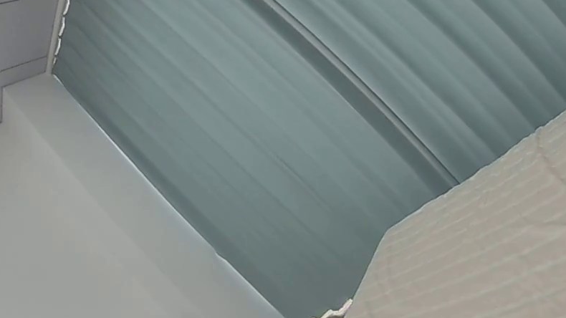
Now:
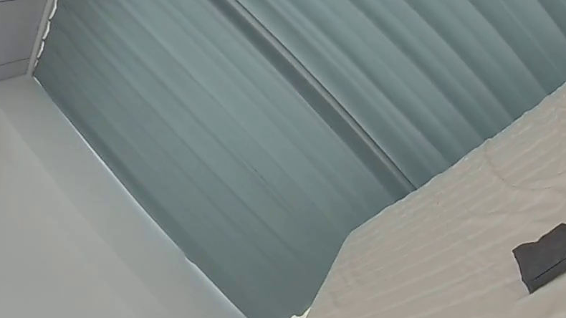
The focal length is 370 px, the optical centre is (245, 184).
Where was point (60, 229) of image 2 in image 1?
[88, 229]
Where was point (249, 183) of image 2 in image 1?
[279, 177]
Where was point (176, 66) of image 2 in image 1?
[196, 57]
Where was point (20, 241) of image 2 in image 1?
[47, 242]
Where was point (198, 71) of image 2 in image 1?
[219, 60]
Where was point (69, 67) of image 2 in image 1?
[88, 63]
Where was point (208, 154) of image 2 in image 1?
[234, 148]
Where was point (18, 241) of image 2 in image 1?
[46, 242]
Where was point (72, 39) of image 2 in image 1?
[88, 35]
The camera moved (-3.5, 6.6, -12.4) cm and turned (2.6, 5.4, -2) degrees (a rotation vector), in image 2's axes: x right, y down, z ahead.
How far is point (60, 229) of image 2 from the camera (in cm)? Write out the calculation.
Same point in image 1: (88, 229)
Lens distortion: too large to triangulate
Depth by eye ~ 266.8 cm
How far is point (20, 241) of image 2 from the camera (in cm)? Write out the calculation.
Same point in image 1: (47, 242)
Lens distortion: too large to triangulate
Depth by eye ~ 244.5 cm
